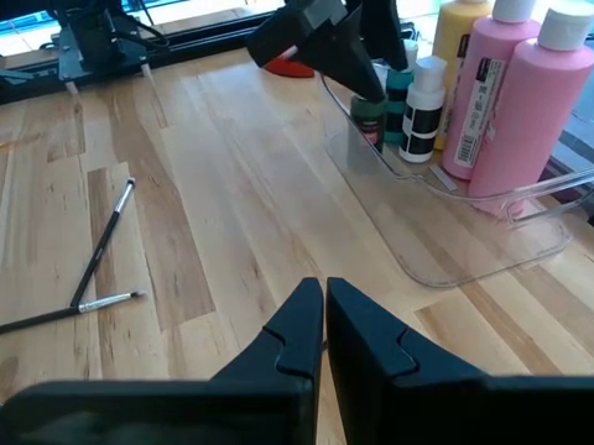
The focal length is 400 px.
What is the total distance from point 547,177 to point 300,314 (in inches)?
14.72

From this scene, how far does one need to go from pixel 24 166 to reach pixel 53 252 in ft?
0.530

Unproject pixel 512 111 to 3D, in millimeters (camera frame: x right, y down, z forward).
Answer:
(162, -83, 301)

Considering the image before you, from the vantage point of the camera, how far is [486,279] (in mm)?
315

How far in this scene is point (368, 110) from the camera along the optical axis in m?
0.360

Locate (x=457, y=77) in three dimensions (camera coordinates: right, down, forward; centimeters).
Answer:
(14.6, -13.3, 36.5)

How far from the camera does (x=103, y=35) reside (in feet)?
1.820

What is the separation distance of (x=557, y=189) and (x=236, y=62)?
1.622ft

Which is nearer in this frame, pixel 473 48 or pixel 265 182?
pixel 473 48

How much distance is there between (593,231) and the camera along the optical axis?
344 mm

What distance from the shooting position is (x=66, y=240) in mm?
367

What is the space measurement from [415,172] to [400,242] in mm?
99

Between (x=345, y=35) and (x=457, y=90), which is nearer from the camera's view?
(x=345, y=35)

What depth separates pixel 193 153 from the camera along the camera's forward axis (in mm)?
451

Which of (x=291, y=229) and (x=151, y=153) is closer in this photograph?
(x=291, y=229)

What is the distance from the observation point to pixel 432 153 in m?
0.425

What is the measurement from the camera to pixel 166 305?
0.313 m
